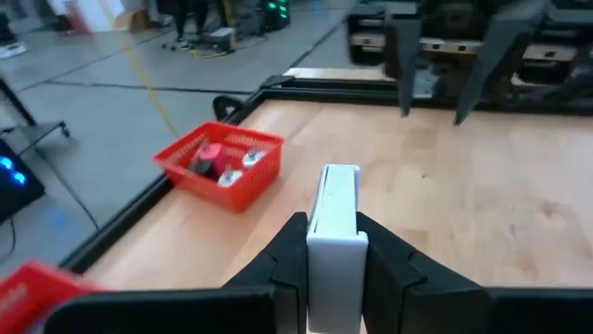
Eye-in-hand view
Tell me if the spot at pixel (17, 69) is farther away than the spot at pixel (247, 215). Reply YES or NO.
YES
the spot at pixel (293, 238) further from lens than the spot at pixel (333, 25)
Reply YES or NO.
NO
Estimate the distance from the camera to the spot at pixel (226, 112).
Roughly 623 mm
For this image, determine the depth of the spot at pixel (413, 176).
Roughly 394 mm
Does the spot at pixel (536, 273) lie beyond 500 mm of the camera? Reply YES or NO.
NO
